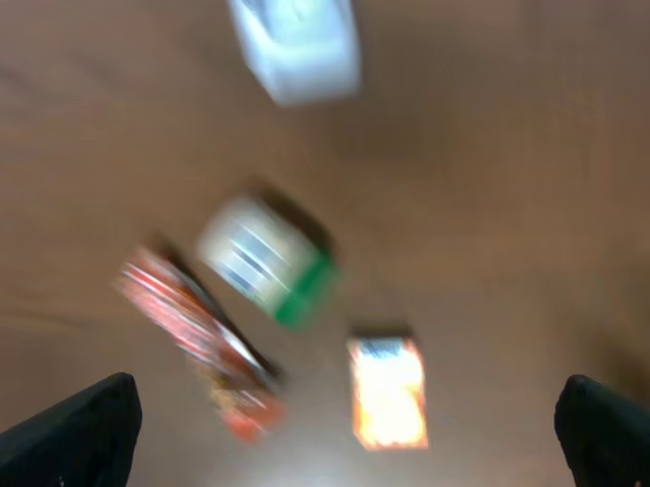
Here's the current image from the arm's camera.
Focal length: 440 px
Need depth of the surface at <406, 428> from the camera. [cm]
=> Around 36.8 centimeters.
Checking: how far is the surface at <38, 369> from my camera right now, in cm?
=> Looks like 37.8 centimeters.
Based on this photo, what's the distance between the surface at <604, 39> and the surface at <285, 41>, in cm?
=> I'd say 34.3 centimeters.
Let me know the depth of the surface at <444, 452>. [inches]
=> Its depth is about 14.4 inches.
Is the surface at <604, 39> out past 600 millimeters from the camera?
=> no
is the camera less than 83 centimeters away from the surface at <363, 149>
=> yes
